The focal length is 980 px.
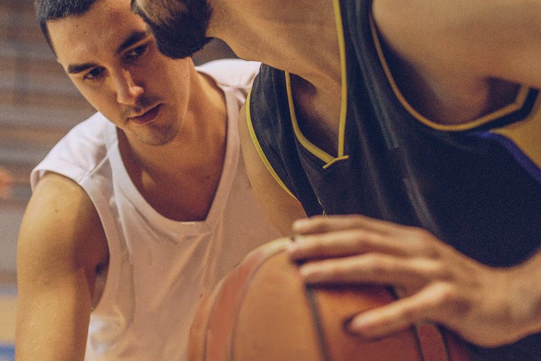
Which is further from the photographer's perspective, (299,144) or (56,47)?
(56,47)

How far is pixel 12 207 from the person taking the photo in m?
14.2

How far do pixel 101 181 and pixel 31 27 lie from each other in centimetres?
1514

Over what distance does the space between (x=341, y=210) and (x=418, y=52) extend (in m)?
0.40

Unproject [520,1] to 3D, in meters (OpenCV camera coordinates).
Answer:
(0.31, -0.22, 1.25)

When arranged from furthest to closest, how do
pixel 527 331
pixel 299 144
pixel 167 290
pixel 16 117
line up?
pixel 16 117, pixel 167 290, pixel 299 144, pixel 527 331

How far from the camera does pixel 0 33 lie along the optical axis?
16425 mm

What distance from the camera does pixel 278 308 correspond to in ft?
4.41

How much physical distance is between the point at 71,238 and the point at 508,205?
3.54ft

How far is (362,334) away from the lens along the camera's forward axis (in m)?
1.23

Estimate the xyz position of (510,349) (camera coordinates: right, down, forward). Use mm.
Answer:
(371, 262, 1553)

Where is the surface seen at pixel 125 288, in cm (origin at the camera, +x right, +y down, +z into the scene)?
(-36, 27, 241)

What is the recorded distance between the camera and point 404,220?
1.57 meters

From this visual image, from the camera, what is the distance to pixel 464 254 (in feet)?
5.07

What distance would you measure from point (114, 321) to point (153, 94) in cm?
63

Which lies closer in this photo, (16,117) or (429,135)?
(429,135)

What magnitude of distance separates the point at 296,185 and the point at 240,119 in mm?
347

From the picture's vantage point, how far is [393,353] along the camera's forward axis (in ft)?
4.50

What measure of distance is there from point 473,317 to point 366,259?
147 millimetres

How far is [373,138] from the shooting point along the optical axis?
4.97 feet

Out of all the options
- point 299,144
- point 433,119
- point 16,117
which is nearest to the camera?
point 433,119

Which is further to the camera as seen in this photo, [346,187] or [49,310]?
[49,310]

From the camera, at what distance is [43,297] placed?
2060mm
